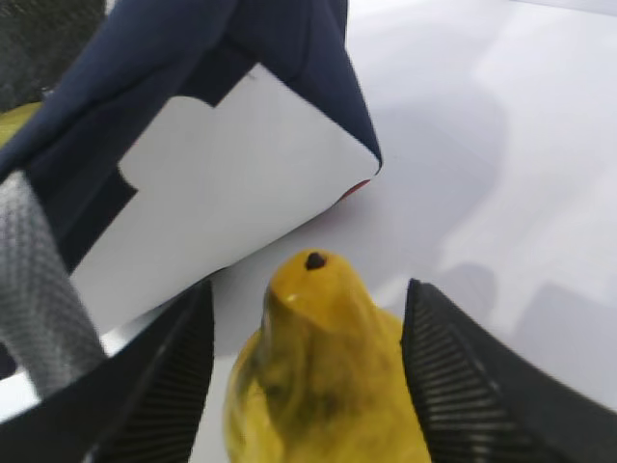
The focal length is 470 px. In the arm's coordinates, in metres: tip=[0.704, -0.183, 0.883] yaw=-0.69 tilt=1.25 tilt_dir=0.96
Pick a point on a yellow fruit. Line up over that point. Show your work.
Yellow fruit: at (12, 121)
Spot straight below the gripper: (357, 444)
Offset right in the image ≈ -0.145 m
Offset up in the image ≈ 0.135 m
Image right, in the arm's axes = (cos(yaw), sin(yaw)) = (cos(-0.69), sin(-0.69)) = (0.771, -0.637)
Image up, in the arm's axes = (-sin(yaw), cos(yaw)) = (0.637, 0.771)
Move = offset right × image right + offset up × image up = -0.145 × (0.771, -0.637) + 0.135 × (0.637, 0.771) = (-0.026, 0.196) m
Target = tip + move = (0.704, -0.183) + (-0.026, 0.196) = (0.678, 0.013) m
Distance to move = √((-0.026)² + 0.196²) = 0.198 m
Lined up to begin with (within 0.02 m)? 0.198 ≥ 0.02, so no
